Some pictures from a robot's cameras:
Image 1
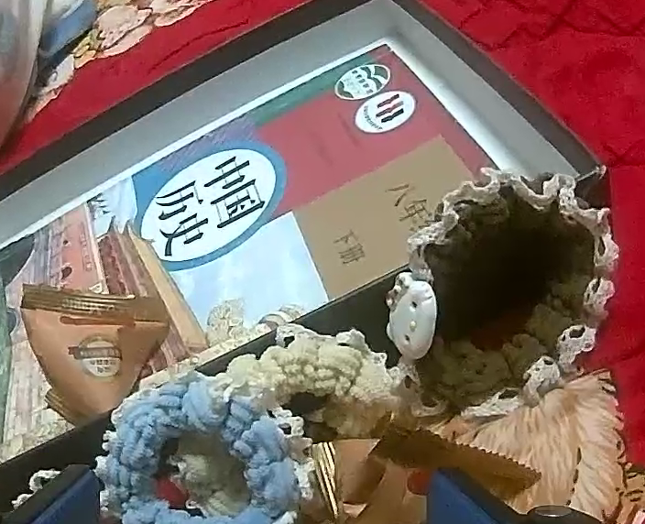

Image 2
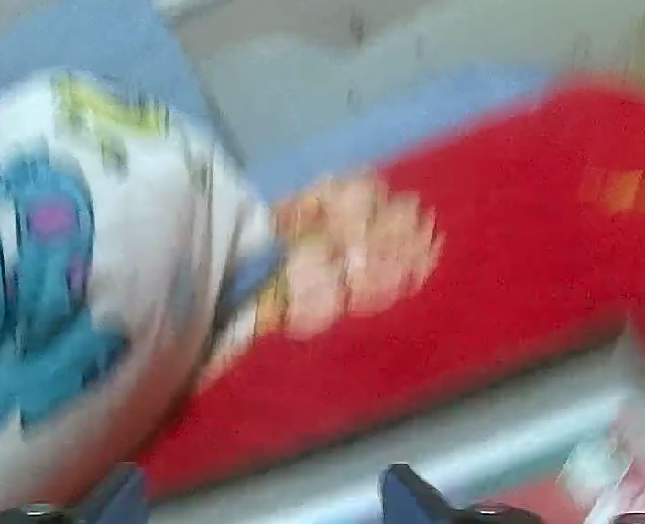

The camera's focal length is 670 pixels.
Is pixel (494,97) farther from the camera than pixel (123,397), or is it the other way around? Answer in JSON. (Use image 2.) {"answer": "pixel (494,97)"}
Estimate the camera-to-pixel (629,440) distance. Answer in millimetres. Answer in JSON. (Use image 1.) {"answer_mm": 181}
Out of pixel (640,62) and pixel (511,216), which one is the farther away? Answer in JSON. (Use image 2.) {"answer": "pixel (640,62)"}
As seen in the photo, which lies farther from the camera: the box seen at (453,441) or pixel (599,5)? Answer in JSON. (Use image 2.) {"answer": "pixel (599,5)"}
